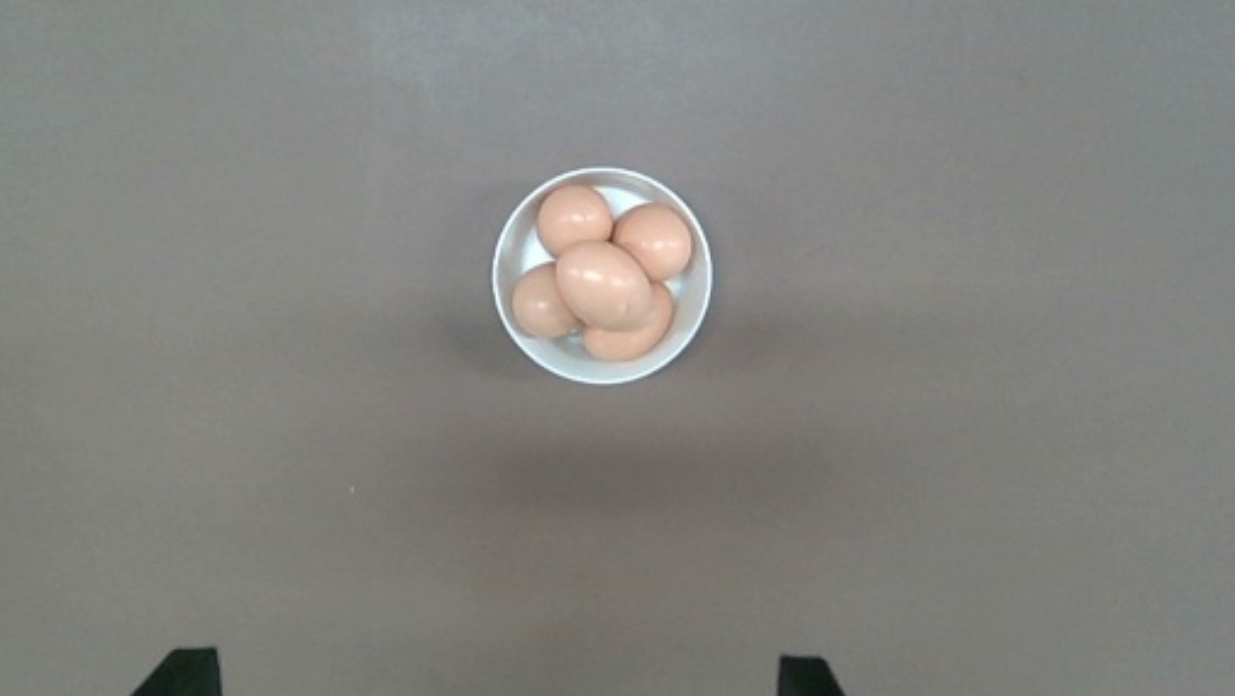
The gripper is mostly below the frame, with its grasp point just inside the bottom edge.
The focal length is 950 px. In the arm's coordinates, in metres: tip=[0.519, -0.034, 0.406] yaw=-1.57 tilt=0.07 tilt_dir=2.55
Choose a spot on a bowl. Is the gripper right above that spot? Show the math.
Bowl: at (525, 338)
Going straight down, the gripper lands at: (570, 323)
Gap right in the picture ≈ -0.025 m
Gap up in the picture ≈ -0.010 m
Picture right, in the arm's axes = (cos(yaw), sin(yaw)) = (cos(-1.57), sin(-1.57)) = (0.001, -1.000)
Picture up, in the arm's axes = (-sin(yaw), cos(yaw)) = (1.000, 0.001)
Move = gap right × picture right + gap up × picture up = -0.025 × (0.001, -1.000) + (-0.010) × (1.000, 0.001) = (-0.010, 0.025) m
New position = tip + move = (0.519, -0.034) + (-0.010, 0.025) = (0.509, -0.009) m
Distance to move = √((-0.010)² + 0.025²) = 0.027 m
Lined up (within 0.02 m)? 0.027 ≥ 0.02, so no
